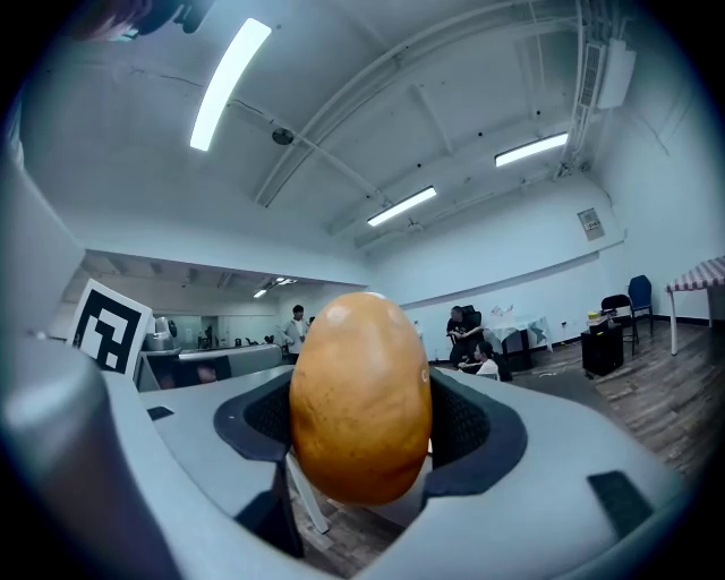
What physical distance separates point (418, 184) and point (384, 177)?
67.5 cm

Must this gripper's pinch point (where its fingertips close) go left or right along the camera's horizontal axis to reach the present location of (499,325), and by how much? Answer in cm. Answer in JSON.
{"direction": "right", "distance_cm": 210.2}

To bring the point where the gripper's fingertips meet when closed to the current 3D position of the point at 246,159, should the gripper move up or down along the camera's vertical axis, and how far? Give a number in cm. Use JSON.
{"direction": "up", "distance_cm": 194.0}

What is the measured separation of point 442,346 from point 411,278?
174.7 centimetres

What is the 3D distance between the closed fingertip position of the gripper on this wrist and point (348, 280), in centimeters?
406.5

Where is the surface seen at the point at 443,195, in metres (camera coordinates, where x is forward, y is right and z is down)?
(3.175, 1.637, -1.875)

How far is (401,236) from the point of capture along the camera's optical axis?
4361mm

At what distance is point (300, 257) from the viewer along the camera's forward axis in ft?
10.58

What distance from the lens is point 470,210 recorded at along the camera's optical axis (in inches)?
128.56

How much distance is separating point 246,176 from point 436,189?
11.373 feet

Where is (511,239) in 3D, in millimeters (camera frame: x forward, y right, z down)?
(2753, 2905, -907)

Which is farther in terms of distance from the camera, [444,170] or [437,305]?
[437,305]

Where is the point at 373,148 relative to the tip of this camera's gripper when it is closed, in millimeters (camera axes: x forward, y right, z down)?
(2097, 133, -2113)

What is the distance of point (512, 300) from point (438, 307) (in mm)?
1548

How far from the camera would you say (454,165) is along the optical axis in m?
2.47

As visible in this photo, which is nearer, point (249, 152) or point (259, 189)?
point (249, 152)

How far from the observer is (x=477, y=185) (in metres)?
2.81

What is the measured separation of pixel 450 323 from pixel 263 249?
3.60 m

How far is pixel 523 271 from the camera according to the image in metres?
2.60

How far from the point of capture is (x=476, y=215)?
3197 millimetres

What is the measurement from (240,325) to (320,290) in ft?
12.25

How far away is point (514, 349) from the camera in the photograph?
101.21 inches

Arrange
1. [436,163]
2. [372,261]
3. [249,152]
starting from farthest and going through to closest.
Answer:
[372,261]
[436,163]
[249,152]

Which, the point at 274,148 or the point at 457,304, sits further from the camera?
the point at 457,304

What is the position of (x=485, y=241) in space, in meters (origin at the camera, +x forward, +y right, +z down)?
(3.088, 2.491, -0.899)

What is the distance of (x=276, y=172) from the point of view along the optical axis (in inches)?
90.45

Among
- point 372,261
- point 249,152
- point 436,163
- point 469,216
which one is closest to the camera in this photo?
point 249,152
